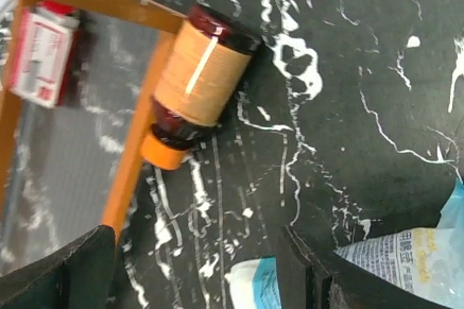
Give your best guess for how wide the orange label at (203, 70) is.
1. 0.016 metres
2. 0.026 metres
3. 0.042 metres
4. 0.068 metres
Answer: 3
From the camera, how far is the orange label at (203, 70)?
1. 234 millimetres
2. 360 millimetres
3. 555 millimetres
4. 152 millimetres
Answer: 1
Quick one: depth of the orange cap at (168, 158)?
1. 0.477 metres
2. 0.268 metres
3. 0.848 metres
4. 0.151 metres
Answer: 2
